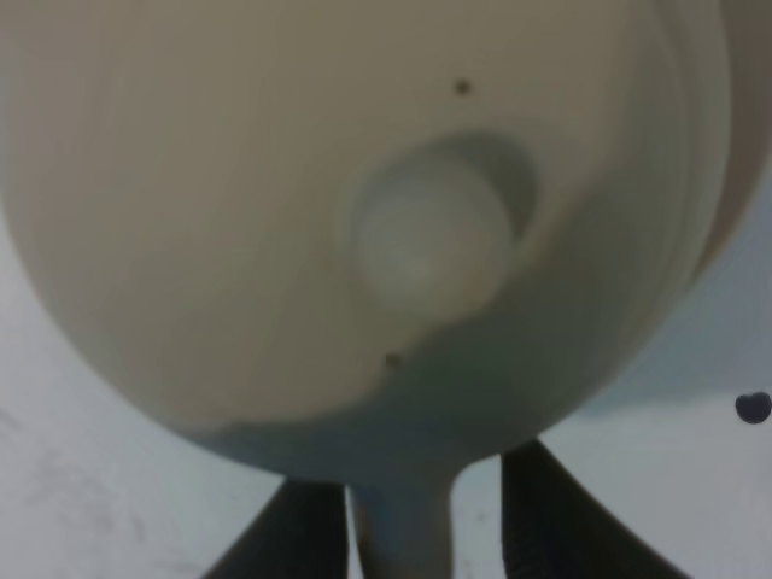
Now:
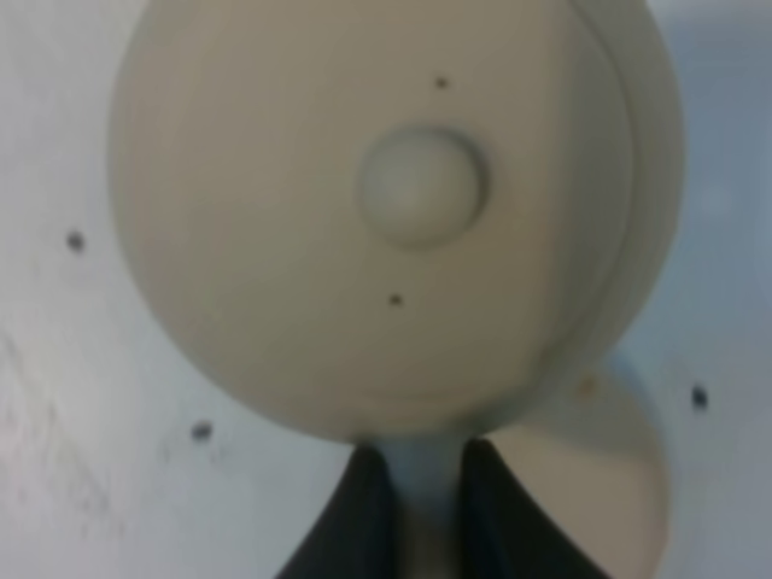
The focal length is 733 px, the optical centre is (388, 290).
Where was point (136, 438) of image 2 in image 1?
out of view
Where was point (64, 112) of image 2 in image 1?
out of view
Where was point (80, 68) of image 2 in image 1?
out of view
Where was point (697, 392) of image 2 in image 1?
out of view
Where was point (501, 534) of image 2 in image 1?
on the gripper
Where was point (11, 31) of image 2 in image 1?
out of view
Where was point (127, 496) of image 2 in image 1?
out of view
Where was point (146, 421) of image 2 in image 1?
out of view
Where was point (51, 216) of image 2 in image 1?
out of view
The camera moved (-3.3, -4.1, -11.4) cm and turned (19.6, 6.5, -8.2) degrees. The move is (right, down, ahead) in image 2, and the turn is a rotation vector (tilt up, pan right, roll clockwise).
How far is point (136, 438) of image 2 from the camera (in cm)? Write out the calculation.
In image 1: out of view, so can't triangulate
Depth by eye: about 23.6 cm
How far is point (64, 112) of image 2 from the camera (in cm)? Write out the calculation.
In image 1: out of view, so can't triangulate
Depth by eye: about 23.2 cm
